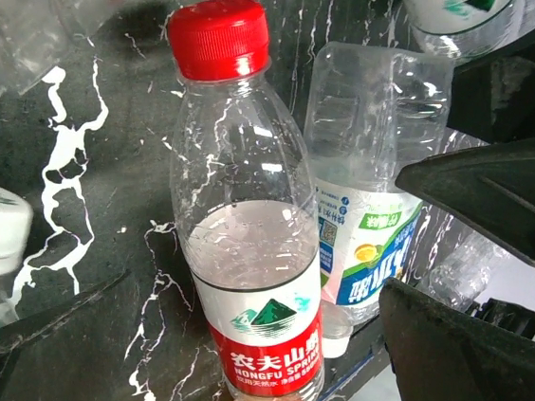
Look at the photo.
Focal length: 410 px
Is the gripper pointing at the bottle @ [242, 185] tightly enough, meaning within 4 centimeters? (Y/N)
Y
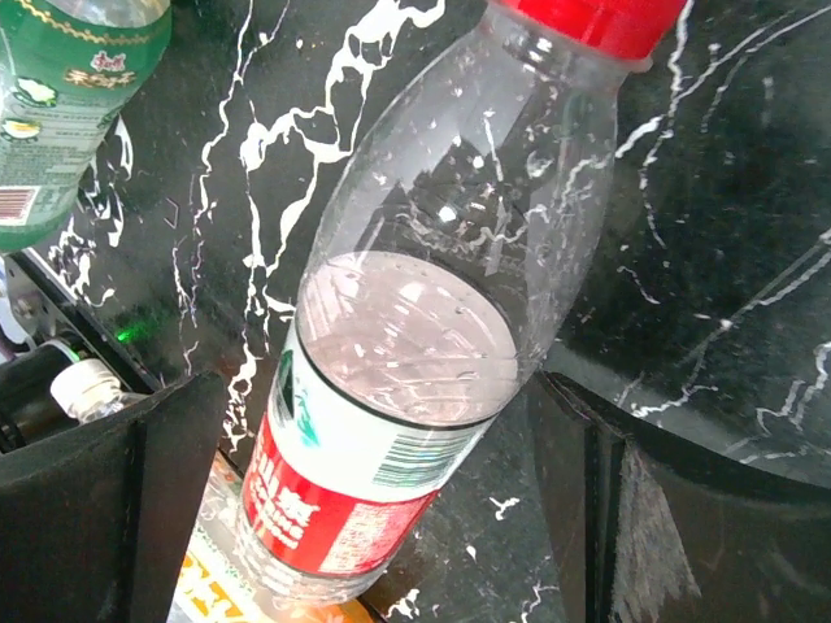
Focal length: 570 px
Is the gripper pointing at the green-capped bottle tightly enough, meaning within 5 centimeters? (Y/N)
N
